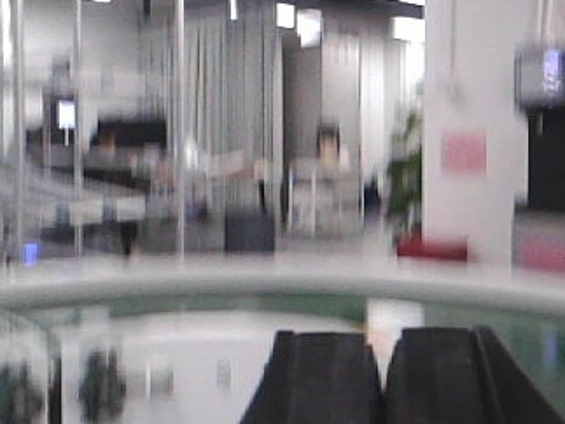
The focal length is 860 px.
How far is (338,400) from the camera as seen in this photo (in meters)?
0.099

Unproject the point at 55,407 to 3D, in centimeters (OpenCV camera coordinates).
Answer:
(-27.4, 23.7, 111.9)

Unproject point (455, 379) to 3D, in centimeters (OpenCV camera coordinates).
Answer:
(2.0, 2.0, 10.1)

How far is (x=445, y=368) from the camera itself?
4.06 inches

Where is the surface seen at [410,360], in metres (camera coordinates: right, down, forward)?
(0.015, 0.018, 0.105)

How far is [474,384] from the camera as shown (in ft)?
0.330

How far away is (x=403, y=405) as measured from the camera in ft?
0.319

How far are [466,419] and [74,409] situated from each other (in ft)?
3.604

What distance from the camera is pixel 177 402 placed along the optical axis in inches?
46.40

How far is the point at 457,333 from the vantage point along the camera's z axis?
0.363 ft

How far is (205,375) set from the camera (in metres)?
1.183

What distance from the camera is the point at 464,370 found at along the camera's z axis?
10.3 centimetres

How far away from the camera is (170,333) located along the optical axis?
3.883 ft
